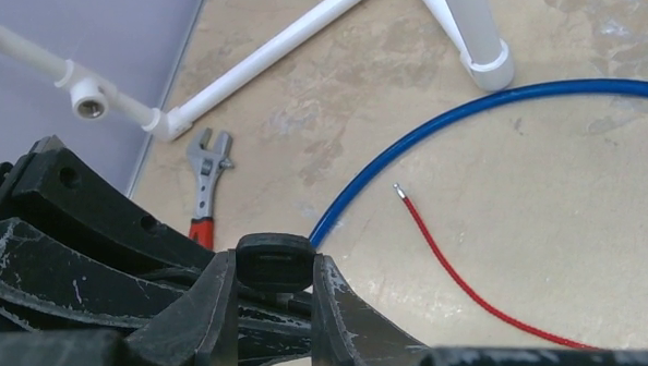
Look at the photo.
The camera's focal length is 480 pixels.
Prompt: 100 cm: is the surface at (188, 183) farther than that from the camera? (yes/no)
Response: no

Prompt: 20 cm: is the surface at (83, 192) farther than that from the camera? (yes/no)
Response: no

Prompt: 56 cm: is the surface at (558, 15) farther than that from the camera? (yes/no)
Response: no

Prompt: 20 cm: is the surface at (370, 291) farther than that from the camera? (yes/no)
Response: yes

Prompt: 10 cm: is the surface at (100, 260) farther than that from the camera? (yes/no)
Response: yes

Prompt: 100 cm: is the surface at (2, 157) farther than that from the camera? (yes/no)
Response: no

